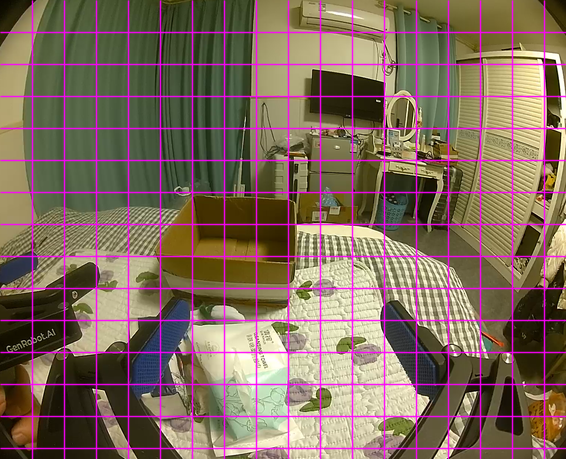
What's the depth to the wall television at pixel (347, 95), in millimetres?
1823 mm.
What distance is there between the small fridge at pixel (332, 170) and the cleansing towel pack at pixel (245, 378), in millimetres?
1838 mm.
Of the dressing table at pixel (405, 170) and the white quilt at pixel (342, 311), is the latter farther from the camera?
No.
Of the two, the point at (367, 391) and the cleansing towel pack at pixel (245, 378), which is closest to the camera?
The cleansing towel pack at pixel (245, 378).
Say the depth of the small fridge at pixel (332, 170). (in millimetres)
1858 mm.
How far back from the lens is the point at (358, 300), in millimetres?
376 mm.
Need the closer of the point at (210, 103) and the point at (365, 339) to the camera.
The point at (365, 339).
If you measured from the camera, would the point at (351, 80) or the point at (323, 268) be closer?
The point at (323, 268).
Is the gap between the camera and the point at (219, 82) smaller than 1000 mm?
No.
